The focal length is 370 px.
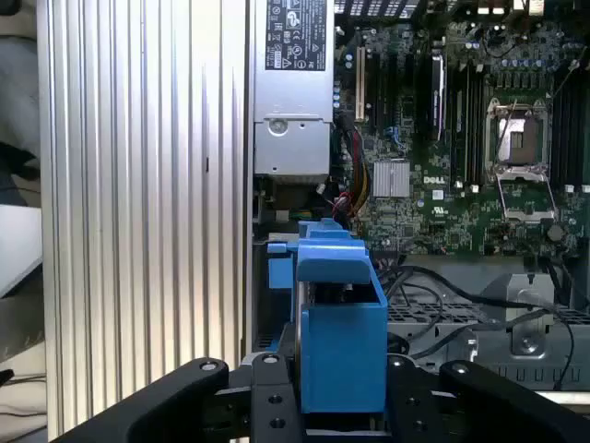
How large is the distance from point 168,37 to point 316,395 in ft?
1.636

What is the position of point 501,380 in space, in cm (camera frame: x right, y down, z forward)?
(5.5, 4.1, 9.5)

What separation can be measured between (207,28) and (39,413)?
0.625 m

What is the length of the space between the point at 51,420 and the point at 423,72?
64.9 centimetres

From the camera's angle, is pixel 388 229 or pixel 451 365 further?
pixel 388 229

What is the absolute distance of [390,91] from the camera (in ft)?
1.458

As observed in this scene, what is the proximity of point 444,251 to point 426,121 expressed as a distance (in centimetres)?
16.3

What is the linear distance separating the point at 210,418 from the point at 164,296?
40.8 cm

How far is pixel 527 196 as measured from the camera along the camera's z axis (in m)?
0.451

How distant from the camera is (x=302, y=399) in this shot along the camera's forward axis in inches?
3.86

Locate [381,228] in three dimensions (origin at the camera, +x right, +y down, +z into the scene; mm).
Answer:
(108, 2, 453)

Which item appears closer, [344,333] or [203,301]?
[344,333]

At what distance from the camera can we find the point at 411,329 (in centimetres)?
37.9

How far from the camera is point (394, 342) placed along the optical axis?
374 mm

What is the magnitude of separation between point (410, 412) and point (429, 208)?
39.8 centimetres

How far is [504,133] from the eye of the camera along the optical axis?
0.407 meters

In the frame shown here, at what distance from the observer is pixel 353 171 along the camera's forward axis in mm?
387

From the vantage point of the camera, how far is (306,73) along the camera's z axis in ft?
0.994

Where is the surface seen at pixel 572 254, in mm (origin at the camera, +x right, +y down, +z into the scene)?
(346, 35, 448)

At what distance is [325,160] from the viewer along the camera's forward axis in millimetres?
307

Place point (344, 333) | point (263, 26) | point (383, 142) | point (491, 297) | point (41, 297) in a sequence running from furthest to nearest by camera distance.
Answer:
point (41, 297) → point (383, 142) → point (491, 297) → point (263, 26) → point (344, 333)

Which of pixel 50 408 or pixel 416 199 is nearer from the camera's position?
pixel 416 199

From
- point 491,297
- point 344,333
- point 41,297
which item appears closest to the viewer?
point 344,333
